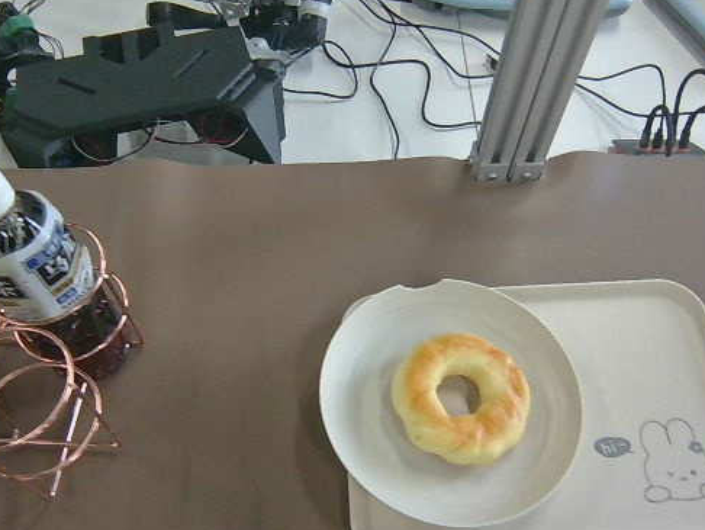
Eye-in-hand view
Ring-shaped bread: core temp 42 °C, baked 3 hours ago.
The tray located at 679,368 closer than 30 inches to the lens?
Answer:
Yes
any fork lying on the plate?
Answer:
No, there's no fork on the plate.
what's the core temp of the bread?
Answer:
42 °C
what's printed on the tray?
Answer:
a bunny and a small speech bubble
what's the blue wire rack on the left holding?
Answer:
the rack is copper-colored; it holds a white labeled container
